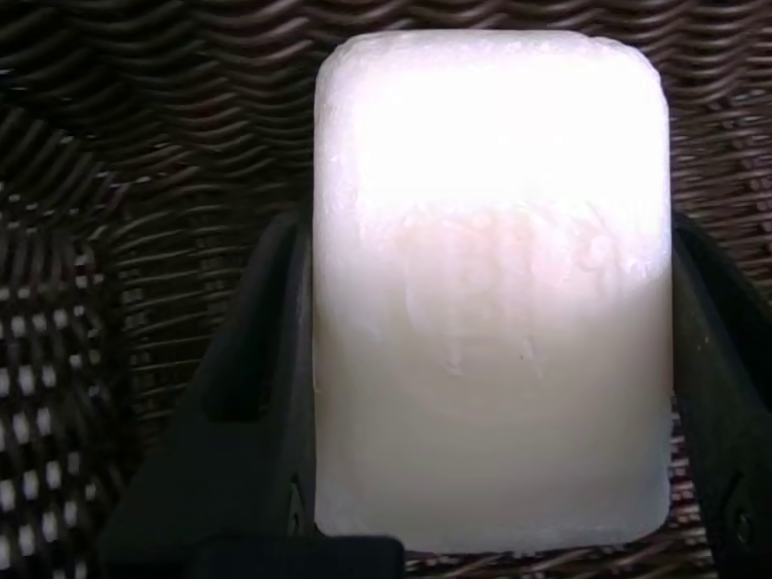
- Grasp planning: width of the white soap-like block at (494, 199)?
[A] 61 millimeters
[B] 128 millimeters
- A
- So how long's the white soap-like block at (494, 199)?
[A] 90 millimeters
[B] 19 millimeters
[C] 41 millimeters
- A
